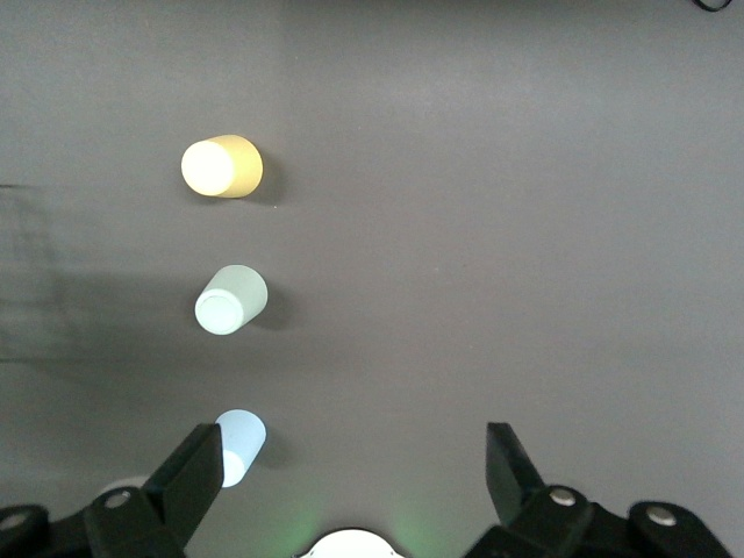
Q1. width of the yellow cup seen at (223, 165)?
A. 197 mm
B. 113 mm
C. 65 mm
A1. C

